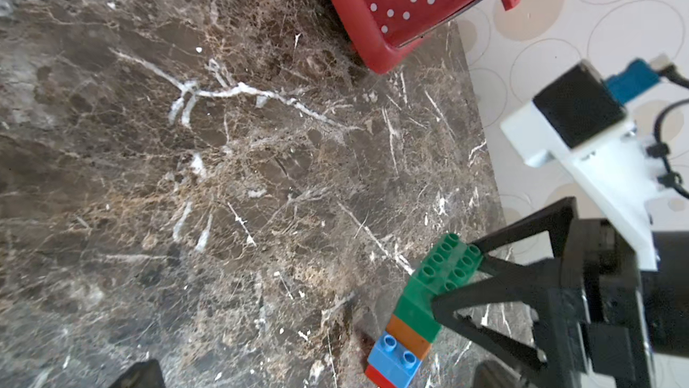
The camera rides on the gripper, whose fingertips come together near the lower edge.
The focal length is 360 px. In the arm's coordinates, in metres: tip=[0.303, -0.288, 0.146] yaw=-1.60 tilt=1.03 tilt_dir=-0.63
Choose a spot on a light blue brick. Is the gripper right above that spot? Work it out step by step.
Light blue brick: at (391, 359)
Spot straight below the gripper: (139, 343)
Offset right in the image ≈ 0.175 m
Offset up in the image ≈ -0.019 m
Image right, in the arm's axes = (cos(yaw), sin(yaw)) = (cos(-1.60), sin(-1.60)) = (-0.029, -1.000)
Image up, in the arm's axes = (-sin(yaw), cos(yaw)) = (1.000, -0.029)
Move = offset right × image right + offset up × image up = 0.175 × (-0.029, -1.000) + (-0.019) × (1.000, -0.029) = (-0.024, -0.174) m
New position = tip + move = (0.303, -0.288) + (-0.024, -0.174) = (0.279, -0.462) m
Length of the move = √((-0.024)² + (-0.174)²) = 0.176 m
Lined up (within 0.02 m)? 0.176 ≥ 0.02, so no
